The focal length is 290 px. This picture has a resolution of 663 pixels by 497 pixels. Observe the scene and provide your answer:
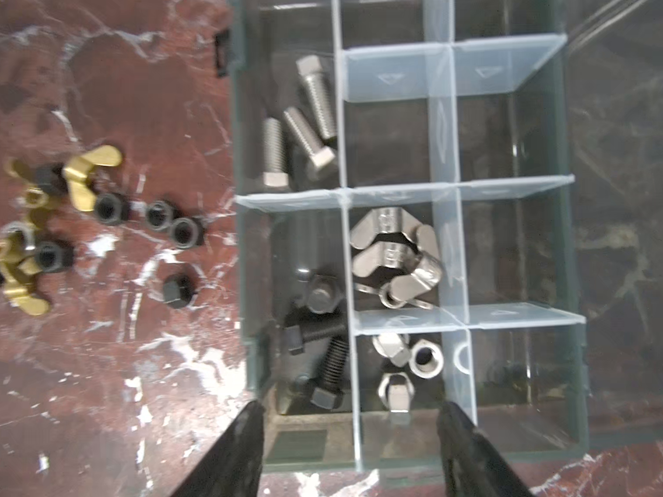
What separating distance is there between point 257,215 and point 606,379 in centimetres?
27.3

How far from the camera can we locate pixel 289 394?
22.0cm

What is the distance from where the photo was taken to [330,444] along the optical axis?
187 mm

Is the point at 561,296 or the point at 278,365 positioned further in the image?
the point at 278,365

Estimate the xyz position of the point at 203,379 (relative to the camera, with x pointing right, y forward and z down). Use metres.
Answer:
(-0.095, 0.228, 0.091)

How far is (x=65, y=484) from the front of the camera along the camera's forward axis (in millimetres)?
236

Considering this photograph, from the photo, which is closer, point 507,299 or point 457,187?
point 457,187

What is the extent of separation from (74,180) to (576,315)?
33.8cm

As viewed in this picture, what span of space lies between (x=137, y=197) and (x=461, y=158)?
245 mm

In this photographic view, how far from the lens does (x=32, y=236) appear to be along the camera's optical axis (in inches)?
8.98

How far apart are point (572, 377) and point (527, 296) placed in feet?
0.182

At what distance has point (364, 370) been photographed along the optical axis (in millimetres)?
215

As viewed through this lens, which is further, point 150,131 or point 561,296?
point 150,131

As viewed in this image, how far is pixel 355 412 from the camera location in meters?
0.159

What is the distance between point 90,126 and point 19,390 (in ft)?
0.638

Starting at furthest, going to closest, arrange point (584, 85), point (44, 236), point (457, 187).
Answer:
1. point (44, 236)
2. point (584, 85)
3. point (457, 187)

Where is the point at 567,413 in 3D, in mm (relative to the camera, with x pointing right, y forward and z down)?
(144, 171, 93)

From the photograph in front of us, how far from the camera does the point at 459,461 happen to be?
0.076 m

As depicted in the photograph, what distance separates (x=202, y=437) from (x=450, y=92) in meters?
0.276

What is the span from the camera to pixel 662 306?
0.201 m

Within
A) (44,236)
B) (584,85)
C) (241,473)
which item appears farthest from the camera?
(44,236)

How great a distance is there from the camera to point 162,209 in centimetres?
22.7

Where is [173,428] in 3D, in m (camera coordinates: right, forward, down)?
(-0.117, 0.230, 0.125)
